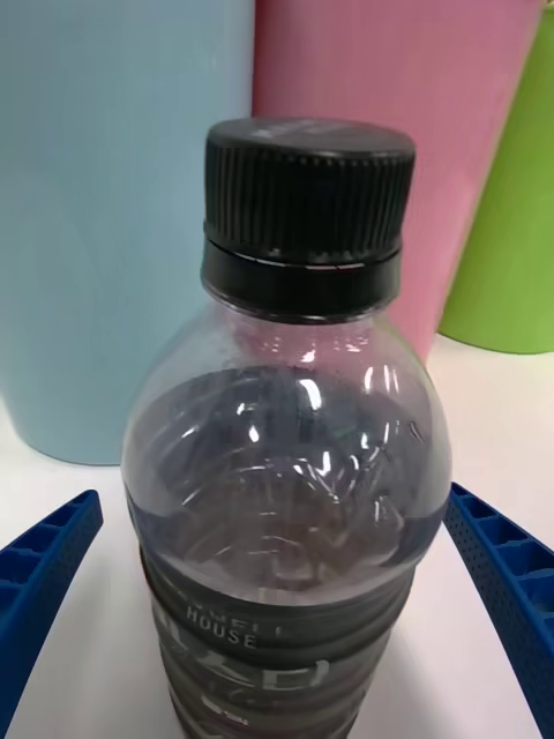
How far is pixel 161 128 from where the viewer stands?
0.17m

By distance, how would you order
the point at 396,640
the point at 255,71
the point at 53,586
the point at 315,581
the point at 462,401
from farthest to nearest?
the point at 462,401
the point at 255,71
the point at 396,640
the point at 53,586
the point at 315,581

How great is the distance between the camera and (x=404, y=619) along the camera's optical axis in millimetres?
190

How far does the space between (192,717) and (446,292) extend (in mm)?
265

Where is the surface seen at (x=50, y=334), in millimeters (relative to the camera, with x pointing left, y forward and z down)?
(101, 203, -17)

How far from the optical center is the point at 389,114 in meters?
0.21

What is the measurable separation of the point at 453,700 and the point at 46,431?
8.69 inches

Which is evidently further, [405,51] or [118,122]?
[405,51]

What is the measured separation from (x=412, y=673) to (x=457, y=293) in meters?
0.28

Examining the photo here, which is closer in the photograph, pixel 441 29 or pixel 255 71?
pixel 441 29

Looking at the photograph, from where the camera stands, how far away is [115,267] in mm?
189

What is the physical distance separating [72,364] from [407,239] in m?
0.18

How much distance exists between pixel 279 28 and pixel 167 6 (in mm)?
81

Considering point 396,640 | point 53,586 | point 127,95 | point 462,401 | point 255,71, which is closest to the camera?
point 53,586

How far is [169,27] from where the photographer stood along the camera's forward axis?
0.497 feet

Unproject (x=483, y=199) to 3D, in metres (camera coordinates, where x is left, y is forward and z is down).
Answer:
(-0.149, 0.323, -0.124)

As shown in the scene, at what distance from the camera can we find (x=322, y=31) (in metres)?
0.20

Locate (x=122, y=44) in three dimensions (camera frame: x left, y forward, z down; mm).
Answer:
(50, 147, -107)

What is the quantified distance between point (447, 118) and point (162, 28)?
0.447 feet

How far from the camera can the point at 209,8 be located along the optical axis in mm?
158

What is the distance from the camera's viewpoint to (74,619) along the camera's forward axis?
0.604 ft

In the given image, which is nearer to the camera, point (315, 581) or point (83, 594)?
point (315, 581)

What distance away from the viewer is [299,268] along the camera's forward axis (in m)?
0.08
